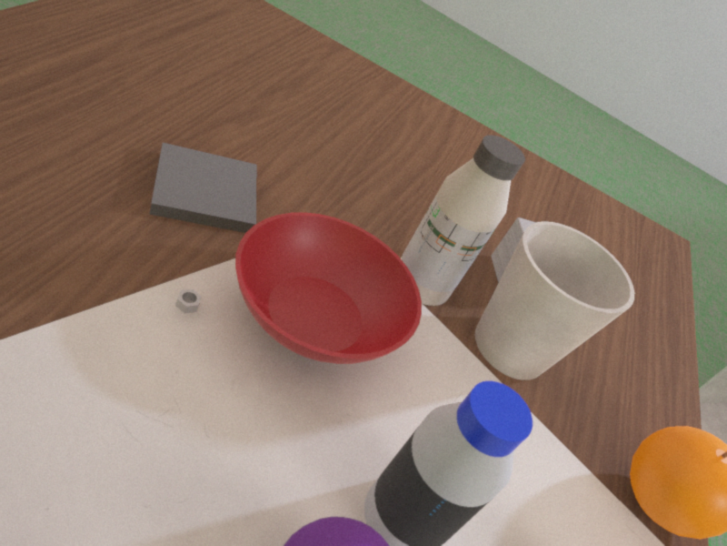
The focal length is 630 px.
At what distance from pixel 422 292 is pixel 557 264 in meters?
0.099

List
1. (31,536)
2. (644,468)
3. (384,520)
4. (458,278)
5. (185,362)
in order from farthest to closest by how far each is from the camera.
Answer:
1. (458,278)
2. (644,468)
3. (185,362)
4. (384,520)
5. (31,536)

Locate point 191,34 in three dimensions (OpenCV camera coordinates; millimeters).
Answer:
(-169, -234, 618)

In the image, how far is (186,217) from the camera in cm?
43.1

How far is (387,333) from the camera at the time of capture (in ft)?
1.321

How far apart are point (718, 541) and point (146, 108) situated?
153.1 centimetres

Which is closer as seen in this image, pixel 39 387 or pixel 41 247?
pixel 39 387

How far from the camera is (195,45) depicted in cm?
60.5

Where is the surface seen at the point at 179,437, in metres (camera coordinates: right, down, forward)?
(-0.094, 0.083, 0.321)

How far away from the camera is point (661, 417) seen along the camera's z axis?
472mm

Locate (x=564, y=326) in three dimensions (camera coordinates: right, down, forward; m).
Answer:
(0.125, 0.033, 0.393)

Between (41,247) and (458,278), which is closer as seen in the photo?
(41,247)

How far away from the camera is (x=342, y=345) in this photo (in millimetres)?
399

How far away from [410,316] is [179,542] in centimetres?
18.7

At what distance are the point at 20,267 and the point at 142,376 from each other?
0.099 m

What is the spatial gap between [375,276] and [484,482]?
189 millimetres

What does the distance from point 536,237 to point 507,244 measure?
8.2cm

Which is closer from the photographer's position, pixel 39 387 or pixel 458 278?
pixel 39 387

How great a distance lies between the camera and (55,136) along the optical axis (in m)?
0.445

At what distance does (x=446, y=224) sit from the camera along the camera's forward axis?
41.8cm

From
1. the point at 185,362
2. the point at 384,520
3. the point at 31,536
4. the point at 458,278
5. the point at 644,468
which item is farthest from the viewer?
the point at 458,278

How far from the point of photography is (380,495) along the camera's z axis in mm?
314

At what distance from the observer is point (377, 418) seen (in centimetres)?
37.5
